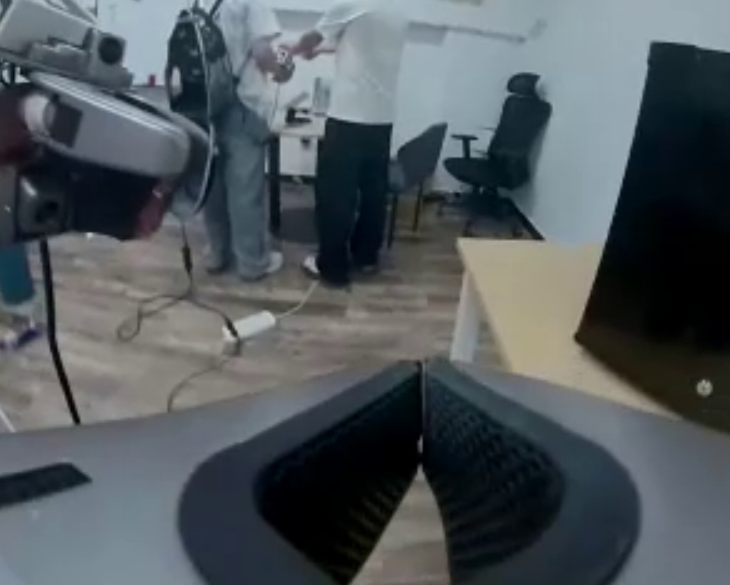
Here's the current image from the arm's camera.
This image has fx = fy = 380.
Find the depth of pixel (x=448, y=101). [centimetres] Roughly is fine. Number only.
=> 264
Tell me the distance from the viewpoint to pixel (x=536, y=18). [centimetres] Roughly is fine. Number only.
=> 217
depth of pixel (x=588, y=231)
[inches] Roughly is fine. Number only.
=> 75
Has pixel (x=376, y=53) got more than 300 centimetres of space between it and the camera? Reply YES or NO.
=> NO
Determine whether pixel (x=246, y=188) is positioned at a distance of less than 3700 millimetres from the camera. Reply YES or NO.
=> YES
